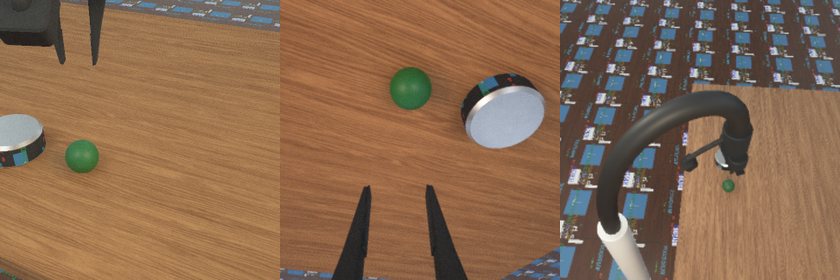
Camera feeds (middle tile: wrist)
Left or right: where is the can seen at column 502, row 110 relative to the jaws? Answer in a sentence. Compared with the jaws, the can seen at column 502, row 110 is off to the right.
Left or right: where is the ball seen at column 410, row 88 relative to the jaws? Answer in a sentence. Compared with the jaws, the ball seen at column 410, row 88 is off to the right.
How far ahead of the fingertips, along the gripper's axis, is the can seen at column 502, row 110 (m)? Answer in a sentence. Measured along the approach axis, the fingertips are short of the can seen at column 502, row 110 by 0.123 m.
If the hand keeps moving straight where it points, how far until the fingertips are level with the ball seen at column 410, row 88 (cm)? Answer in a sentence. Measured along the approach axis, the fingertips are short of the ball seen at column 410, row 88 by 11.8 cm.
